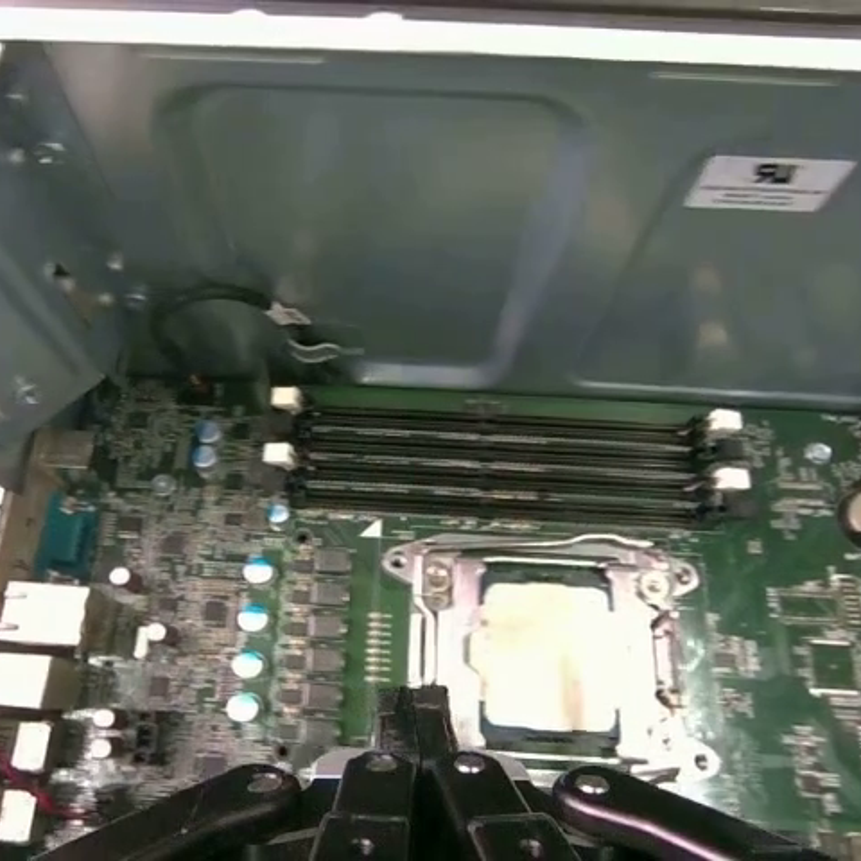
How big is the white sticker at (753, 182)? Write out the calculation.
True size ≈ 3.1 cm
Opposite edges: (697, 180), (839, 186)
Size in the image = √((839 - 697)² + (186 - 180)²) = 142 px
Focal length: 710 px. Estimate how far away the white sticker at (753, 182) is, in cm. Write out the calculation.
Depth = focal length · true size / size in the image = 710 · 3.1 / 142 = 15.5 cm
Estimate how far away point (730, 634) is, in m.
0.229
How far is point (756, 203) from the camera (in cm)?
16.3
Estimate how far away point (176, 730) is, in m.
0.218
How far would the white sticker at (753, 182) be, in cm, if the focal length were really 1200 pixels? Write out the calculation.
Depth = focal length · true size / size in the image = 1200 · 3.1 / 142 = 26.2 cm
